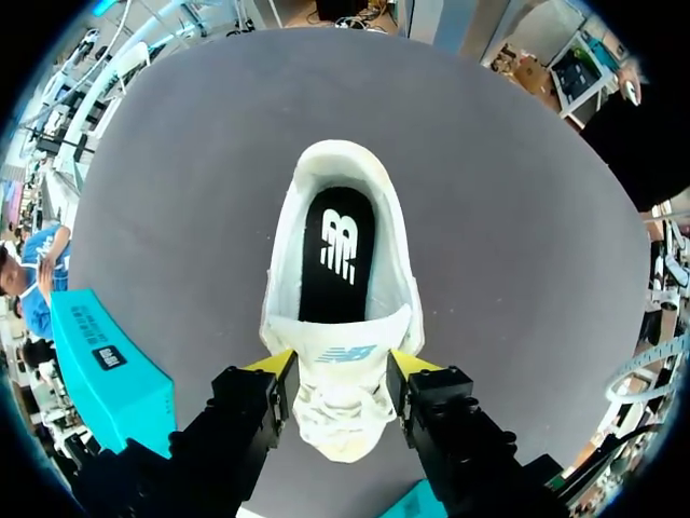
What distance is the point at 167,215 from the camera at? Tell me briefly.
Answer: 25.1 centimeters, roughly.
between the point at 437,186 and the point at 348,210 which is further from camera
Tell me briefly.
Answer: The farther one is the point at 437,186.
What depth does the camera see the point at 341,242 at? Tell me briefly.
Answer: The camera is 18.5 centimeters from the point at 341,242.
